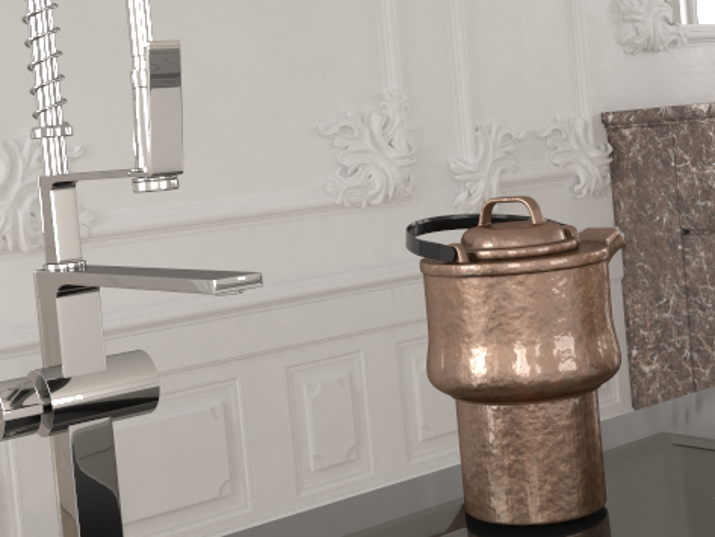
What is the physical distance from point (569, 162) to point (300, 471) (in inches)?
59.4

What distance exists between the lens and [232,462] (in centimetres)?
395

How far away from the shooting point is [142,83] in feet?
2.98

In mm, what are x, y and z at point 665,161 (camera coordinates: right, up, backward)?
(1097, 382, -4714)

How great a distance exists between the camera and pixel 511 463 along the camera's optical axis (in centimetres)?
116

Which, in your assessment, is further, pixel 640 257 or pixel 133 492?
pixel 640 257

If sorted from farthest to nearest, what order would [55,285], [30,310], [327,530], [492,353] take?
[30,310] → [327,530] → [492,353] → [55,285]

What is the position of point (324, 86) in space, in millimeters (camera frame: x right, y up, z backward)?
(-103, 563, -4120)

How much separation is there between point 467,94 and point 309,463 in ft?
4.34

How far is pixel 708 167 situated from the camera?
4583 millimetres

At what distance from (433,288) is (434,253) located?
0.03m

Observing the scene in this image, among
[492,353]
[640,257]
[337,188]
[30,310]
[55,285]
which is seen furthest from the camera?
[640,257]

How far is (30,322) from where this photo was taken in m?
3.56

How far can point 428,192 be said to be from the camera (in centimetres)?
439

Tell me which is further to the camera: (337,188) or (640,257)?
(640,257)

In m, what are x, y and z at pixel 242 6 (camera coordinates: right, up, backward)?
(-0.34, 0.78, -3.93)

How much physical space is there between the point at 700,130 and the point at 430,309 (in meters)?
3.61

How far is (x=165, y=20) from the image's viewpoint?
378cm

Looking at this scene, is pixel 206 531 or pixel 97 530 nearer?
pixel 97 530

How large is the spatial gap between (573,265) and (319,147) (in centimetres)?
303

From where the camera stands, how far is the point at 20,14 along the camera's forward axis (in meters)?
3.51

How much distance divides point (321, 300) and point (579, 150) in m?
1.24

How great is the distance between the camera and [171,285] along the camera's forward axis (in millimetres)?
888
